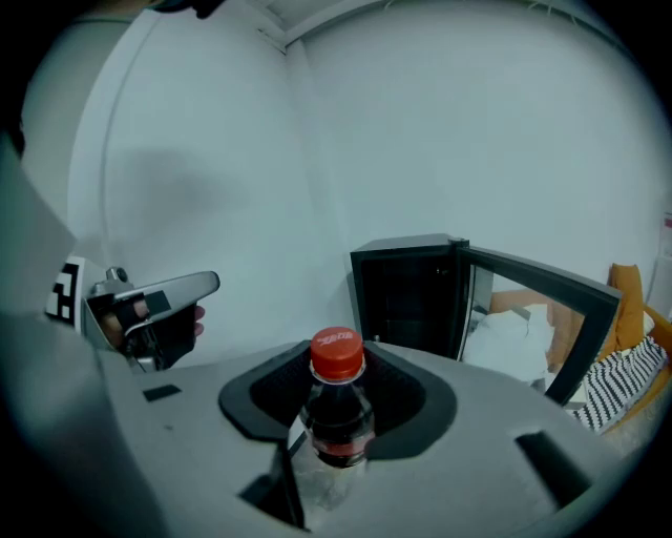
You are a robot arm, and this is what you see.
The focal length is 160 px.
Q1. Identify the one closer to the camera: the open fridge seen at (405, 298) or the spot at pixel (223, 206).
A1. the spot at pixel (223, 206)

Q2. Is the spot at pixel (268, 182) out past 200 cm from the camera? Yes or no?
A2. no

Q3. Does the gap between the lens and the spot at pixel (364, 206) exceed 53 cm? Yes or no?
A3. yes

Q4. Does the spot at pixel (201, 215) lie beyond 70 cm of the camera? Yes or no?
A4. no

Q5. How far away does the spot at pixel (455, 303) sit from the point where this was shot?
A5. 41.0 cm

